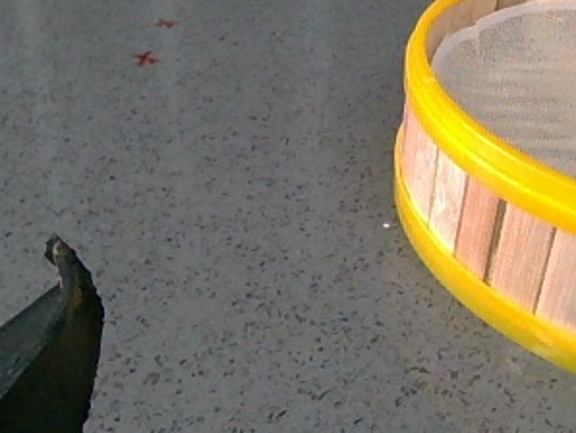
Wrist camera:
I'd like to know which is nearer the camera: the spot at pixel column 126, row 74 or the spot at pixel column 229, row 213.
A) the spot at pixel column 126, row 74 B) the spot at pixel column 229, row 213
B) the spot at pixel column 229, row 213
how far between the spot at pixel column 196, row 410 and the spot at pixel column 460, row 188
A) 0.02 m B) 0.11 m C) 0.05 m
B) 0.11 m
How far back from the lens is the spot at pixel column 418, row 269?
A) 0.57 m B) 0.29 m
B) 0.29 m
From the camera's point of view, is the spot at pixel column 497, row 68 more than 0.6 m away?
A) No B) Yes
A) No
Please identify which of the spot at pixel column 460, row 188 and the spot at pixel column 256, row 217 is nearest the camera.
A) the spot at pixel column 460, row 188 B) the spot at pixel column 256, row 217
A) the spot at pixel column 460, row 188
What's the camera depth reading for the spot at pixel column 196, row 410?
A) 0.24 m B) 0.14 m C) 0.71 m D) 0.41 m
A) 0.24 m
